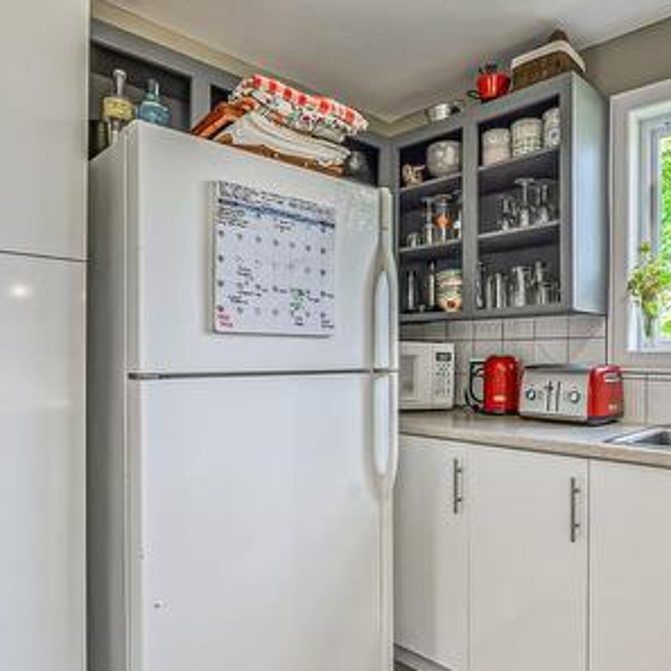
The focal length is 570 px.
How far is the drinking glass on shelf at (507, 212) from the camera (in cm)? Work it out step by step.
Edges: (507, 193), (506, 230)
Physical size ≈ 14.9 cm
Size in the image = √((507 - 506)² + (230 - 193)²) = 37 px
Distance from the camera = focal length × physical size / size in the image = 570 × 14.9 / 37 = 229.5 cm
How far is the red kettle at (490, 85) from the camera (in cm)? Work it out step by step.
Edges: (474, 82), (510, 82)
Physical size ≈ 13.5 cm
Size in the image = 510 - 474 = 36 px
Distance from the camera = focal length × physical size / size in the image = 570 × 13.5 / 36 = 213.8 cm
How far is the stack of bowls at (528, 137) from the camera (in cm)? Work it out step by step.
Edges: (526, 117), (526, 154)
Physical size ≈ 13.9 cm
Size in the image = 154 - 117 = 37 px
Distance from the camera = focal length × physical size / size in the image = 570 × 13.9 / 37 = 214.1 cm
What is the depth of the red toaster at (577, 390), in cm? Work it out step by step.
Edges: (518, 395), (624, 395)
Physical size ≈ 36.4 cm
Size in the image = 624 - 518 = 106 px
Distance from the camera = focal length × physical size / size in the image = 570 × 36.4 / 106 = 195.7 cm
